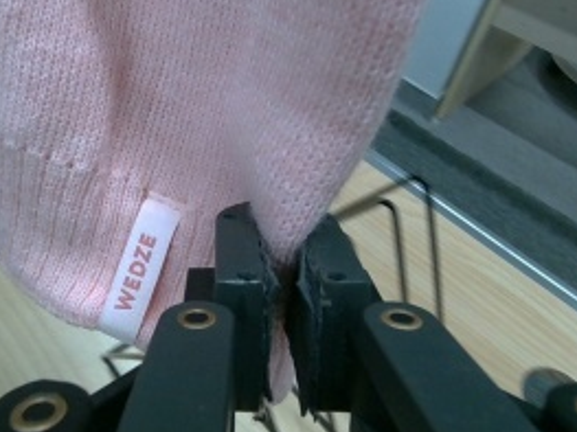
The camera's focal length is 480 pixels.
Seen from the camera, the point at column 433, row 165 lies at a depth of 1.378 m.
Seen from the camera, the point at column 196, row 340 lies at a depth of 0.063 m.
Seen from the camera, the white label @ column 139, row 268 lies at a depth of 0.130 m.
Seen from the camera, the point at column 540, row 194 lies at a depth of 1.358 m.
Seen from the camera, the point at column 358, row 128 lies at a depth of 0.084 m.
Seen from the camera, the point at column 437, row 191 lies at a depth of 1.319 m.
